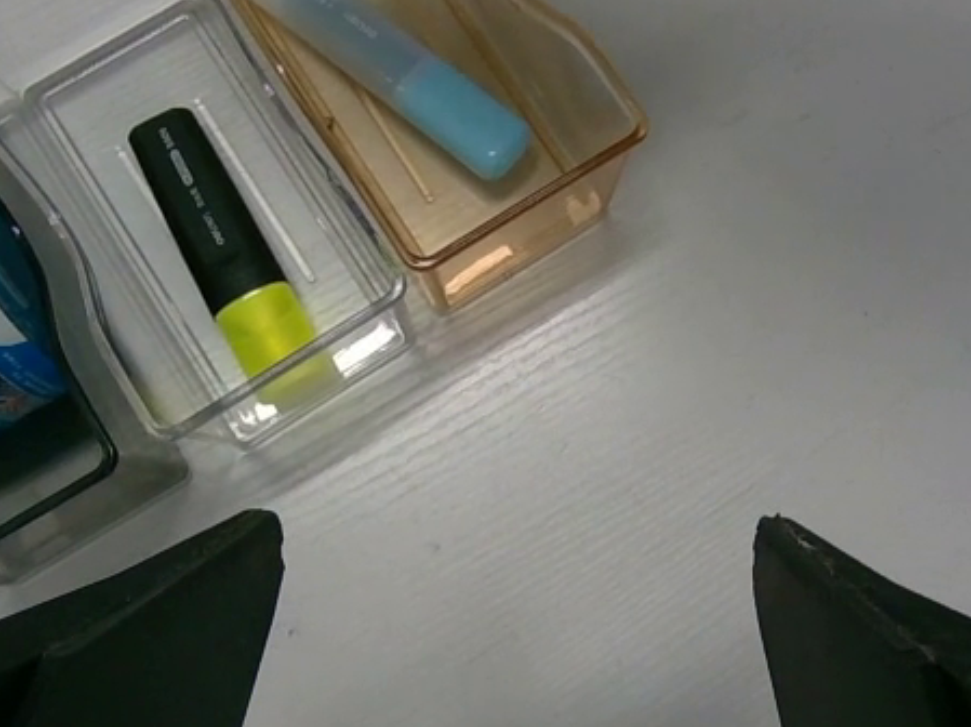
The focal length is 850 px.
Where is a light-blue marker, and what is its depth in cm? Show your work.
Position in the image: (427, 91)
Endpoints: (362, 86), (403, 33)
Span in pixels = sqrt((403 - 362)**2 + (86 - 33)**2) = 67 px
Actual span ~ 2.3 cm
Distance from the camera = focal length * actual span / span in pixels = 850 * 2.3 / 67 = 29.2 cm
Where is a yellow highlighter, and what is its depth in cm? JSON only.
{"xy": [260, 314], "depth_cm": 27.8}
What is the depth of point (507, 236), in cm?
24.6
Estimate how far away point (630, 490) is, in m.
0.294
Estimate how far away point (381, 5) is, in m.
0.308
